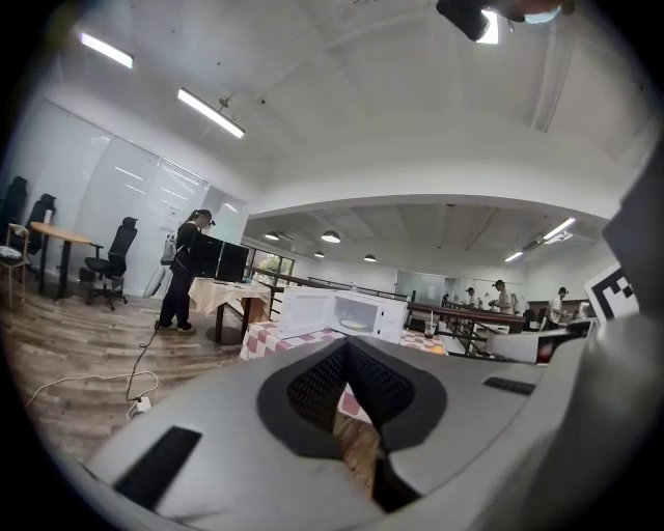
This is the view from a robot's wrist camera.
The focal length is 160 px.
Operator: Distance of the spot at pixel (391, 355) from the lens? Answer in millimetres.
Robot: 76 mm.
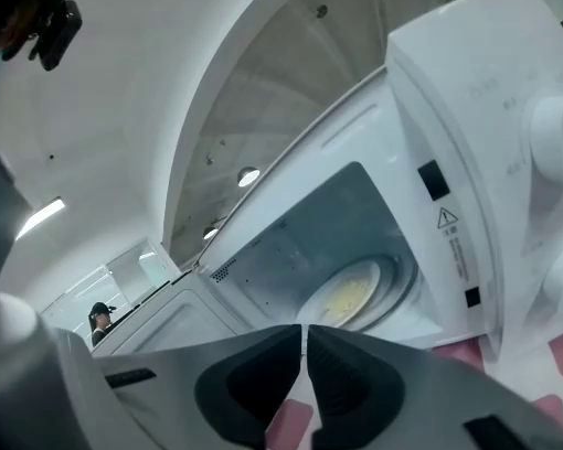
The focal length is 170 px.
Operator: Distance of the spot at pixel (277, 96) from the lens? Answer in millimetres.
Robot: 2842 mm.
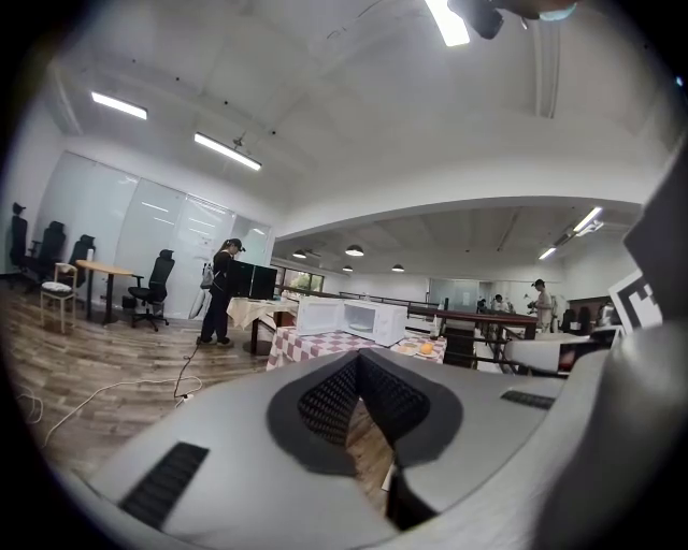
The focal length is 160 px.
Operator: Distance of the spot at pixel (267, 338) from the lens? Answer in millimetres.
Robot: 2667 mm.
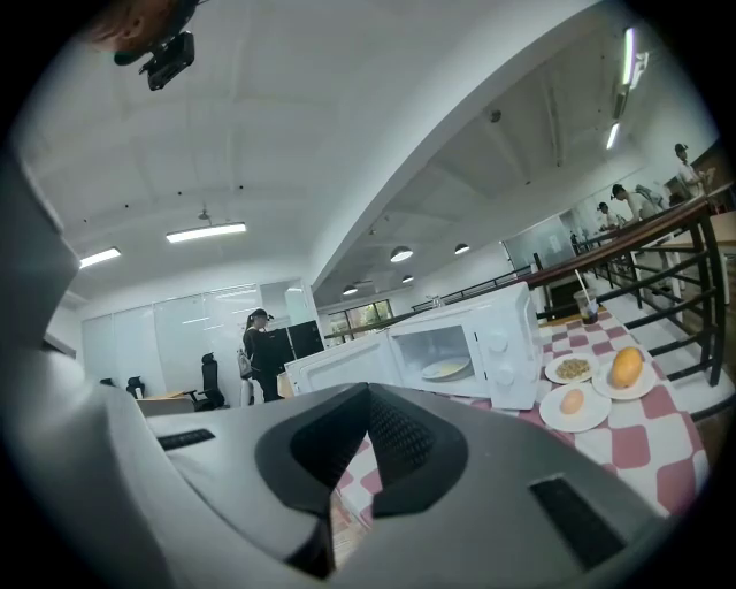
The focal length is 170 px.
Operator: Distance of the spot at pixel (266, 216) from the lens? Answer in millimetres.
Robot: 2877 mm.
